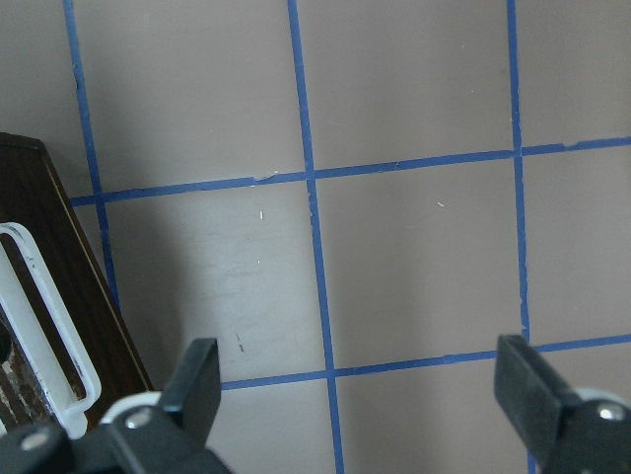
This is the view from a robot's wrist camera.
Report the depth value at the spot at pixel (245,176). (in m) 0.512 metres
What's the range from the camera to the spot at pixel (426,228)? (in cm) 52.7 centimetres
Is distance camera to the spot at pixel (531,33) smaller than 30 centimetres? no
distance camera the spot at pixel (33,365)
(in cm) 35.6 centimetres
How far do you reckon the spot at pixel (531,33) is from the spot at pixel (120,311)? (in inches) 21.7 inches
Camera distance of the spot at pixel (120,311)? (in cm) 52.2 centimetres
